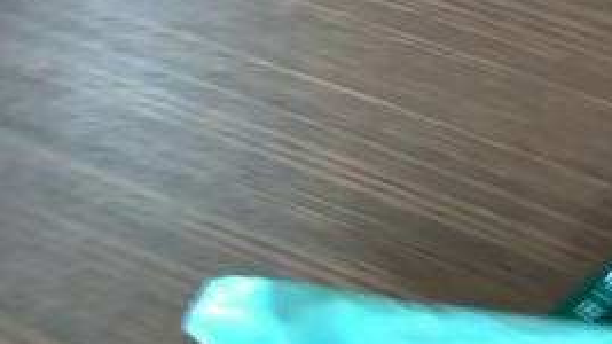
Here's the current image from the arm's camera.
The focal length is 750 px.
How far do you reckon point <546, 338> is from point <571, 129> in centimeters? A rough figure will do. 5 cm
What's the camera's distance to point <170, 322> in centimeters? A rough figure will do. 16 cm
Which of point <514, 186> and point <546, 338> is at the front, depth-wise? point <546, 338>
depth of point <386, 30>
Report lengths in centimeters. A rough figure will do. 16 cm
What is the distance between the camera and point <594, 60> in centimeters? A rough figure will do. 15 cm
